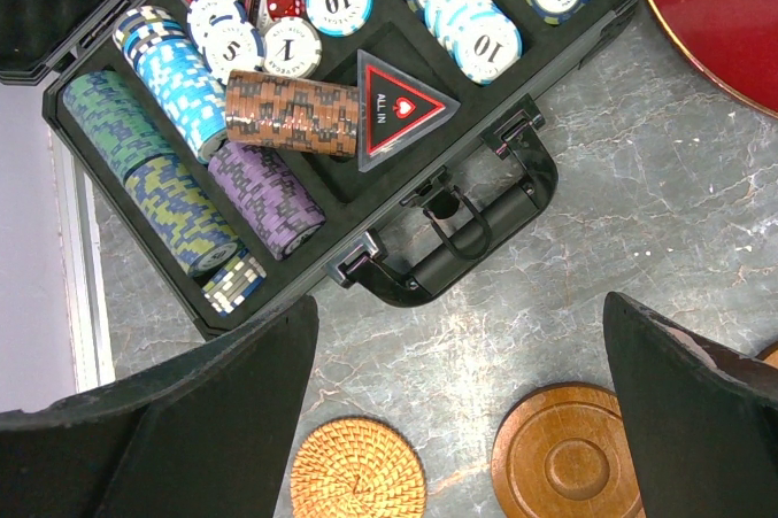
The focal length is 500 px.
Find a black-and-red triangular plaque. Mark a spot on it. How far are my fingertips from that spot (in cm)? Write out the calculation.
Where the fingertips would meet: at (457, 306), depth ≈ 14.9 cm
Black-and-red triangular plaque: at (407, 109), depth ≈ 28.7 cm
Ahead = object depth - fingertip depth = 28.7 - 14.9 = 13.8 cm
Right of the fingertips ≈ -3.1 cm
Down from the fingertips ≈ -9.6 cm
Total distance = √(ahead² + right² + down²) = √(13.8² + (-3.1)² + (-9.6)²) = 17.1 cm
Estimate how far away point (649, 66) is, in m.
0.316
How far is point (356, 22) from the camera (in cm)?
28.6
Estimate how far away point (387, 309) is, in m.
0.341
